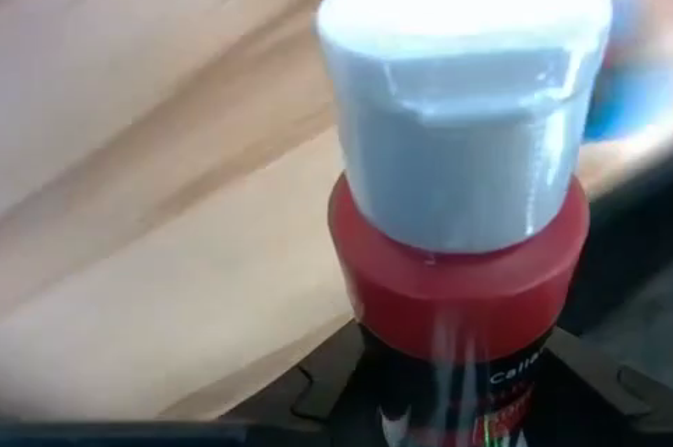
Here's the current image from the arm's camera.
> For the gripper to line up with the red paint bottle @ (456,285), what vertical move in the end effector's frame is needed, in centimeters? Just the number. Count down as positive.
-3.2
> Distance, please: fingertips to the white cap @ (463,109). Measure in centimeters. Just the number.
7.4
